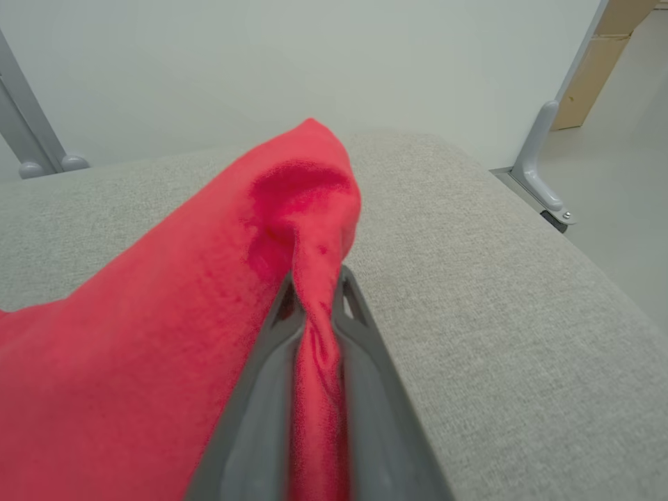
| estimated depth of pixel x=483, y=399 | 18cm |
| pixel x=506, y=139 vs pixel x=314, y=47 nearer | pixel x=314, y=47 |
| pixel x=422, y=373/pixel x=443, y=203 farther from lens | pixel x=443, y=203 |
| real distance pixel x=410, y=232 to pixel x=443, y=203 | 5cm |
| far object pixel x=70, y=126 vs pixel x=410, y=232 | pixel x=70, y=126 |
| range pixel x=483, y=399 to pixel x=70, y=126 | 66cm |
